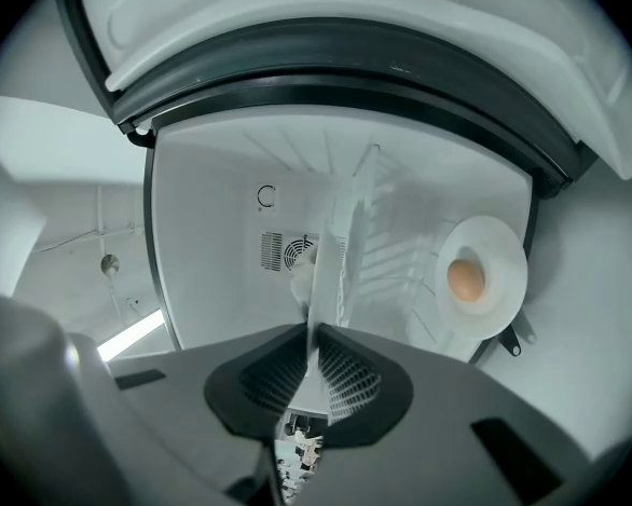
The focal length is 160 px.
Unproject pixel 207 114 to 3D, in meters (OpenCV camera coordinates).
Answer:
(-0.100, -0.126, 0.105)

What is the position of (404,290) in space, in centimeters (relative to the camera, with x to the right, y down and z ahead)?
(20.5, 8.8, 34.4)

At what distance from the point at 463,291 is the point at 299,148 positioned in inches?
10.15

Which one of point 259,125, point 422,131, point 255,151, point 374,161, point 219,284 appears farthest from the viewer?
point 219,284

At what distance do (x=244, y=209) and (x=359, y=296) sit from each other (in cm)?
32.7

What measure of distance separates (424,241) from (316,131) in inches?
11.87

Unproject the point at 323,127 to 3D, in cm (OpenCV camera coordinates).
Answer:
(0.6, -10.6, 11.7)

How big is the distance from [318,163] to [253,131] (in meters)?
0.115

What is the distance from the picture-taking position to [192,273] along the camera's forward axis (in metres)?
0.218

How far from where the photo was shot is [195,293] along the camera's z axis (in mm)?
228

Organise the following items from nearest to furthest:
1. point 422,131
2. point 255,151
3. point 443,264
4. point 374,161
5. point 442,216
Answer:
1. point 422,131
2. point 374,161
3. point 255,151
4. point 443,264
5. point 442,216

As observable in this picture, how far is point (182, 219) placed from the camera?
185mm

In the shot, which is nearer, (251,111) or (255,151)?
(251,111)

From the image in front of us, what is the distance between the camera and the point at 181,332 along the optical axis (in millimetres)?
198

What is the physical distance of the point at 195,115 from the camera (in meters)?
0.104

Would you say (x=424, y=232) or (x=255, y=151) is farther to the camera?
(x=424, y=232)

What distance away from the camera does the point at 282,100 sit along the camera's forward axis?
0.094 meters

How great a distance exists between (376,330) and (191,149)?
0.502 metres

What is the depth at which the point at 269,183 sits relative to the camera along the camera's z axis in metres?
0.320

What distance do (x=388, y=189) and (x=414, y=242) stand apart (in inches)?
4.90

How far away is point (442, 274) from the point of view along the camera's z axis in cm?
21.8

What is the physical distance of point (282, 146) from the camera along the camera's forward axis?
0.544ft

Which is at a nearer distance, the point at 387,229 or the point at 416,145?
the point at 416,145
